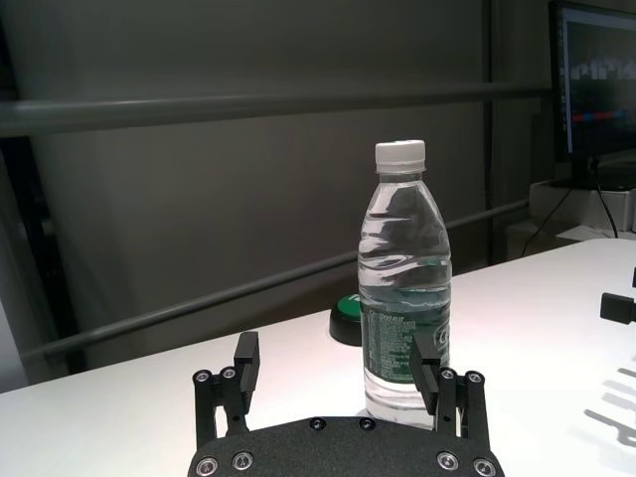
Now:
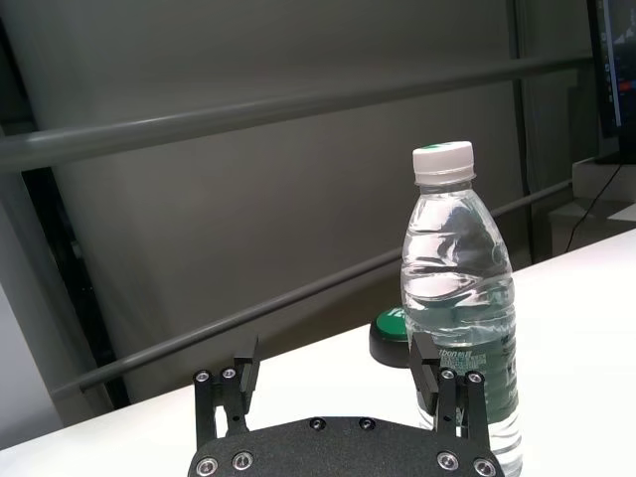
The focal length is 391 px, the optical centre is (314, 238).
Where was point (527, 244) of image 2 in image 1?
[485, 256]
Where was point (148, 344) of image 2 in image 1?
[114, 322]
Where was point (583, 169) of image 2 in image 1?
[539, 190]
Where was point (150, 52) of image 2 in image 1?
[141, 36]
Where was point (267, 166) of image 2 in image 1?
[246, 158]
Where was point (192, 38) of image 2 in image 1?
[183, 27]
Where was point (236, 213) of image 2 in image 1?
[212, 201]
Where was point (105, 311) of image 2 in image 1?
[73, 286]
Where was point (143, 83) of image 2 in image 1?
[131, 66]
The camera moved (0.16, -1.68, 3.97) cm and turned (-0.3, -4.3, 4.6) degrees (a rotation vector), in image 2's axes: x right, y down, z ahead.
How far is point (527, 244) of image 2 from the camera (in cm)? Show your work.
Match in image 1: (485, 256)
Lens distortion: small
Corrected for the turn = (485, 256) rotated by (0.3, 4.3, -4.6) degrees = (522, 239)
Disparity in x = 522 − 527 = -5 px, too small to triangulate
Estimated depth ≈ 138.7 cm
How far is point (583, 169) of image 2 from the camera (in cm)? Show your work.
Match in image 1: (539, 190)
Lens distortion: small
Corrected for the turn = (539, 190) rotated by (0.3, 4.3, -4.6) degrees = (575, 166)
Disparity in x = 575 − 583 = -8 px, too small to triangulate
Estimated depth ≈ 113.0 cm
